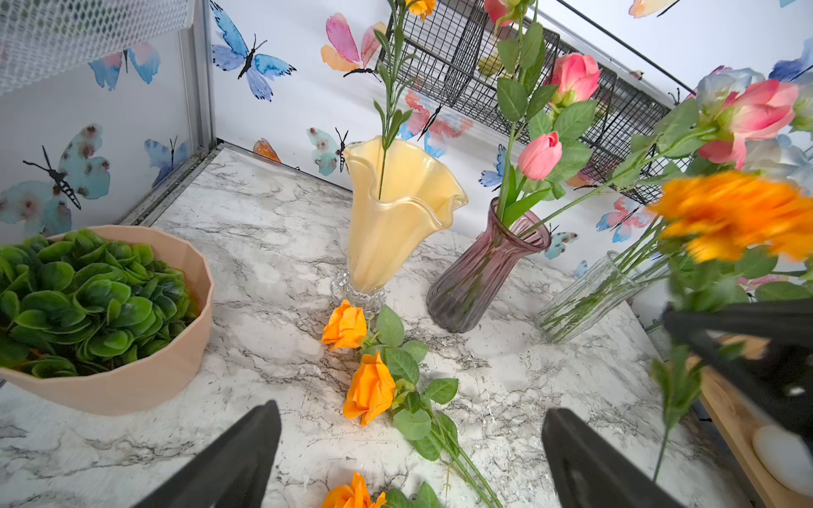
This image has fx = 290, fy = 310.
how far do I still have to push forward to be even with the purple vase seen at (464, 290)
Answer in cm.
31.3 cm
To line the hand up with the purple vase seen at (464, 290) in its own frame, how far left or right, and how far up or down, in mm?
84 mm right; 153 mm down
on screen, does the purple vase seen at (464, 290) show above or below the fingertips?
above
